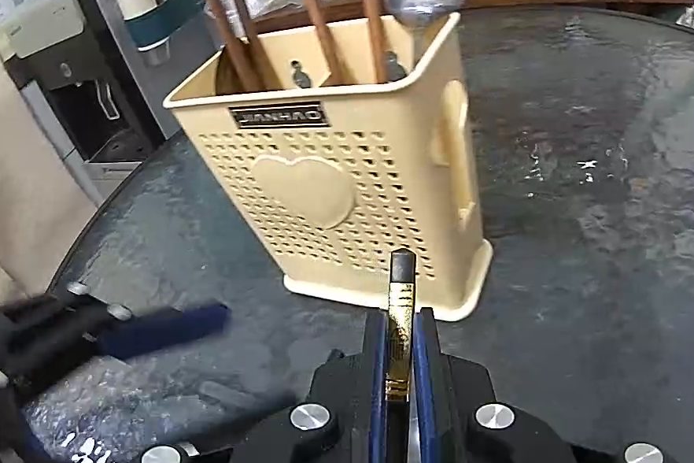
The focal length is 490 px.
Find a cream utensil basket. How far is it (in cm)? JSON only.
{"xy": [337, 176], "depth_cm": 21.9}
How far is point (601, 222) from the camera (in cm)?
30.0
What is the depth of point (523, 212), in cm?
32.7
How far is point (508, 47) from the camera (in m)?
0.517
